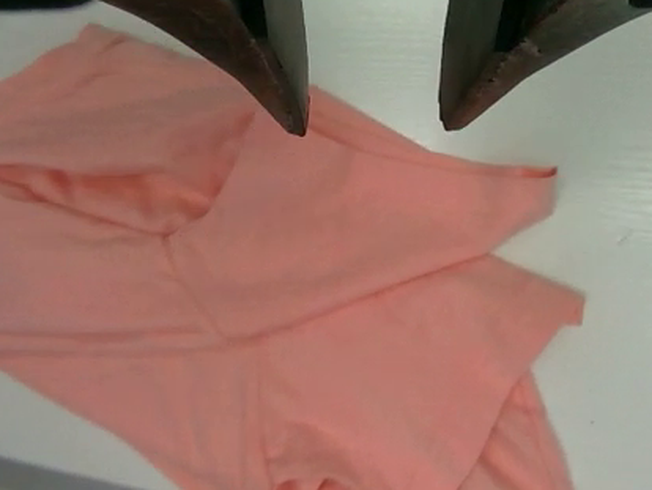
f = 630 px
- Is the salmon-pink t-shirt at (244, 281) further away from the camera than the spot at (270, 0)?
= yes
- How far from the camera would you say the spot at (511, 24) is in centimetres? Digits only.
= 8.2
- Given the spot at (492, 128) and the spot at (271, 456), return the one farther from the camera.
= spot at (271, 456)
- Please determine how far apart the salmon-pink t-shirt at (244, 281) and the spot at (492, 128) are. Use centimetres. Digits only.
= 16.1
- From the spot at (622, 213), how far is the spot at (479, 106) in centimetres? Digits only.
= 21.9
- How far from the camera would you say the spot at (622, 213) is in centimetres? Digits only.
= 30.7
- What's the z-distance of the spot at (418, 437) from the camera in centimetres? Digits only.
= 34.5
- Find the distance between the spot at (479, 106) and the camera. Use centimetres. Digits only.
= 12.4
